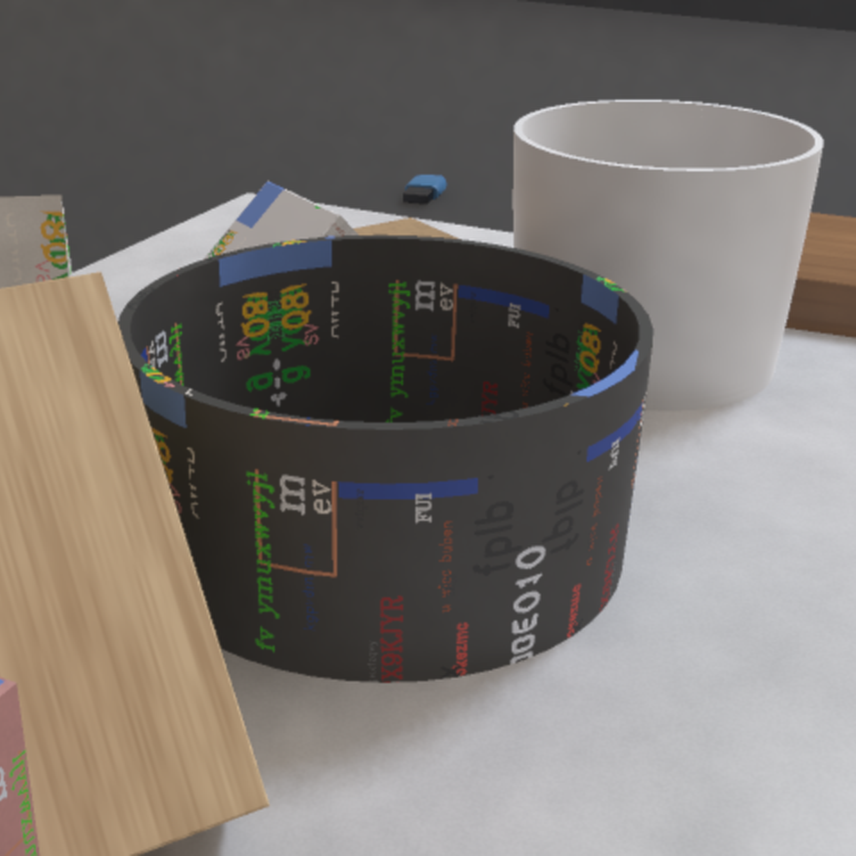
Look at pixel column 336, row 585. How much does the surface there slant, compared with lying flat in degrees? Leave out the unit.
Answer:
88
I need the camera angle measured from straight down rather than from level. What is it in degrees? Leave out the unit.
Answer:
64
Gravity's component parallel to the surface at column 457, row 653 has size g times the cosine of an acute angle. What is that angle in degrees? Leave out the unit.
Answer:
2
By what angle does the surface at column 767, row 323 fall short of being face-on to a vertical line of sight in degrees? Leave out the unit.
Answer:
86
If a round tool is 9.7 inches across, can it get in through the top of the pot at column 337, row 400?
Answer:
No.
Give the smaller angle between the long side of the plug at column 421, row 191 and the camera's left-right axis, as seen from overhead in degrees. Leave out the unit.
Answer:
76
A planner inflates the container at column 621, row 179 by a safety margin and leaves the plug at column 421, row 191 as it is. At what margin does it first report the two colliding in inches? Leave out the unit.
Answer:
5.8
